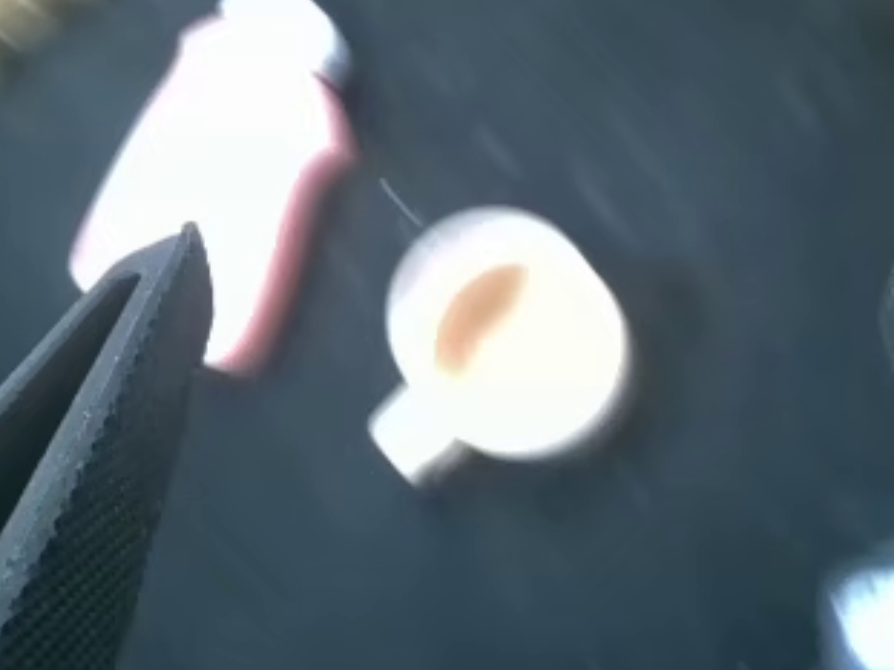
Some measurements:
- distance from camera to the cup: 25.1cm
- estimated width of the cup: 6.2cm
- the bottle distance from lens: 28.1cm
